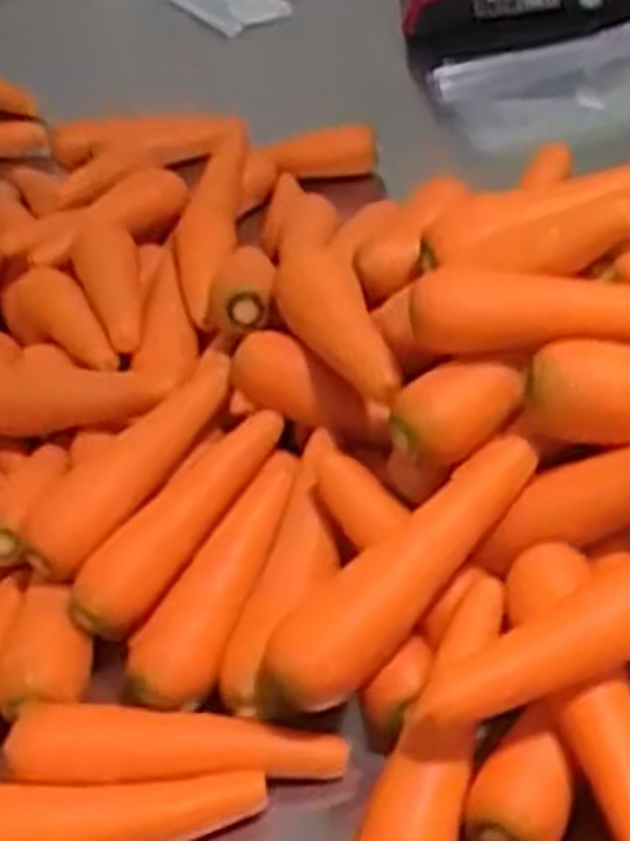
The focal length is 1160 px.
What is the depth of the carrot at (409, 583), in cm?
64.5
